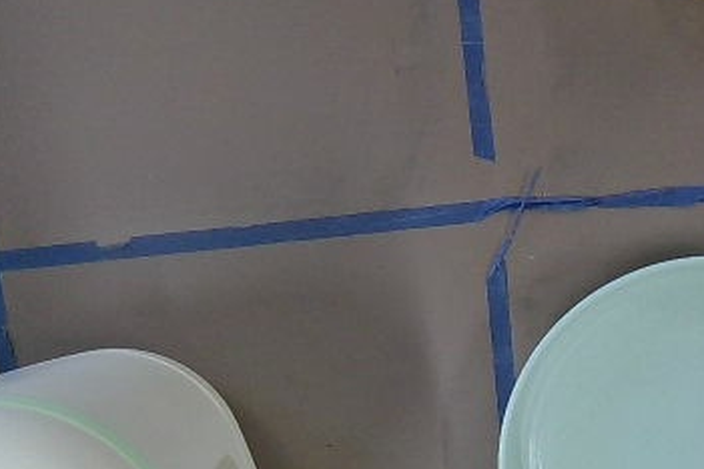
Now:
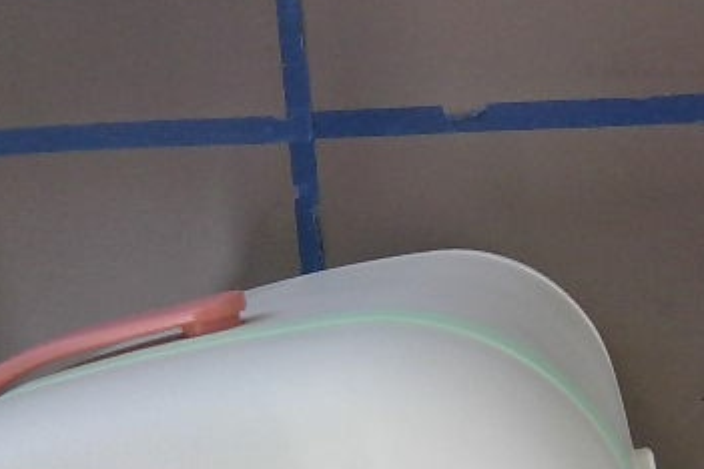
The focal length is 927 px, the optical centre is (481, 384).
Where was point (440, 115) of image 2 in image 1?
[95, 247]
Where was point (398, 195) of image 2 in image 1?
[69, 310]
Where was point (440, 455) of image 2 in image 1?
out of view
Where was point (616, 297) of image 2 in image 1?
[249, 374]
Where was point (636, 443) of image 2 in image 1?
out of view
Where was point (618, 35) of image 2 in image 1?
[221, 182]
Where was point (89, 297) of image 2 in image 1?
out of view
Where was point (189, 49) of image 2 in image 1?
out of view
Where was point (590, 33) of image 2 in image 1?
[200, 182]
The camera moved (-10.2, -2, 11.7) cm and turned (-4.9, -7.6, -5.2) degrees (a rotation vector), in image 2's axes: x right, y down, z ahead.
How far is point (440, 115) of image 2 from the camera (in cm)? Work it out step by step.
Same point in image 1: (95, 247)
Lens distortion: small
With the camera's turn undone = (95, 247) rotated by (4.9, 7.6, 5.2) degrees = (244, 144)
Shift in x = 244 − 440 = -196 px
Pixels from centre = 244 − 481 = -237 px
Depth = (focal length × move right − pixels from centre × move ahead) / shift = (927 × (-10.2) − (-237) × 11.7) / (-196) = (-9455.4 − (-2772.9)) / (-196) = -6682.5 / (-196) = 34.1 cm
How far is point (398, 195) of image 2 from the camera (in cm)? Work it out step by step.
Same point in image 1: (69, 310)
Lens distortion: small
With the camera's turn undone = (69, 310) rotated by (4.9, 7.6, 5.2) degrees = (216, 204)
Shift in x = 216 − 398 = -182 px
Pixels from centre = 216 − 481 = -265 px
Depth = (focal length × move right − pixels from centre × move ahead) / shift = (927 × (-10.2) − (-265) × 11.7) / (-182) = (-9455.4 − (-3100.5)) / (-182) = -6354.9 / (-182) = 34.9 cm
